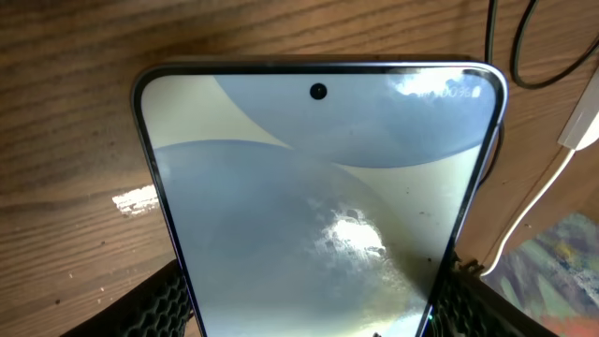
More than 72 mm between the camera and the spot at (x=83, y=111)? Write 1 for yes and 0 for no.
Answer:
1
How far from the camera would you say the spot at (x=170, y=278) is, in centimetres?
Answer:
About 8.4 cm from the camera.
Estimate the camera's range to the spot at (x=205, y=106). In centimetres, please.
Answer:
Looks like 6.1 cm.
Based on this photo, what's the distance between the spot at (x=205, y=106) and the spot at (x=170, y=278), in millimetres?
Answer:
About 52 mm.
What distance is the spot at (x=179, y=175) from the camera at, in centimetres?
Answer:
Somewhere near 6.8 cm.
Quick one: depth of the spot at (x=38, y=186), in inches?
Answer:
Around 5.6 in.
